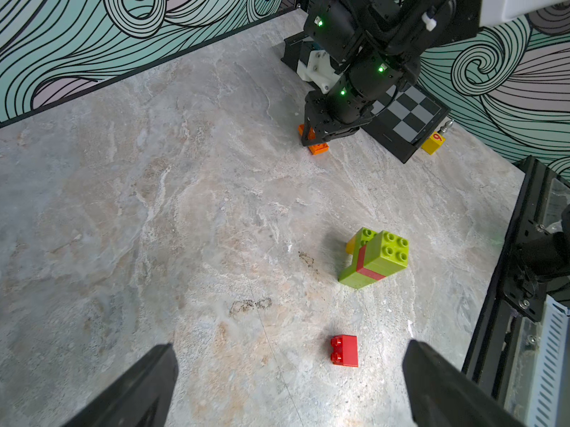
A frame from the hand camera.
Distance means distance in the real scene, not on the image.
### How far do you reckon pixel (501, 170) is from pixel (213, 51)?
Close to 69.0 cm.

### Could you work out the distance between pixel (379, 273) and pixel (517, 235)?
About 37.1 cm.

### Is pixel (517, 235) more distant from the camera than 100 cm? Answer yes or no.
no

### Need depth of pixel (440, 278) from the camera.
I'd estimate 38.7 cm.

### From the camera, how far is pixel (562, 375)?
That's 35.2 cm.

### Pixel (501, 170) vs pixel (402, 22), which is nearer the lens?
The nearer one is pixel (402, 22).

